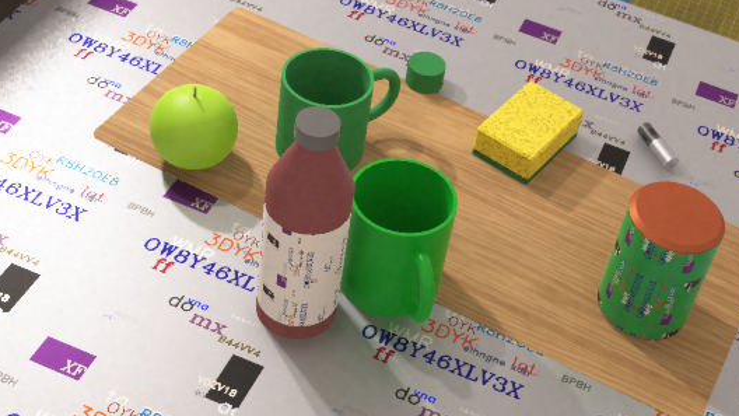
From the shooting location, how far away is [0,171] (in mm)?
1055

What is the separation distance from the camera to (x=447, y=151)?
3.710 ft

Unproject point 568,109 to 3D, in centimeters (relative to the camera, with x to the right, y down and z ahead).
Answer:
(17.8, -8.7, 114.0)

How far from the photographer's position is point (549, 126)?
112.1cm

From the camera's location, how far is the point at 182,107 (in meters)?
1.037

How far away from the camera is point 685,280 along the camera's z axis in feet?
3.119

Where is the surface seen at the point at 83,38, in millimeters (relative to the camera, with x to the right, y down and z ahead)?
(-258, -153, 1181)

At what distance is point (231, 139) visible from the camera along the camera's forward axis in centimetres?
105.6

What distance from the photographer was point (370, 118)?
3.673 ft

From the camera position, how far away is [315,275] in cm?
92.0

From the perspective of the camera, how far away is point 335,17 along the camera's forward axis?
4.090 feet

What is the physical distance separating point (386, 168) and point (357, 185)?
0.095 ft

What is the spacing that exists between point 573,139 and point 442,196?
0.225 meters

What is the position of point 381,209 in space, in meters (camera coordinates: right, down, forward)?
(0.009, 0.001, 1.018)

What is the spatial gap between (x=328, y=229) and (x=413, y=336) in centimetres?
14.0

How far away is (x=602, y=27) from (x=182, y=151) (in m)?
0.477
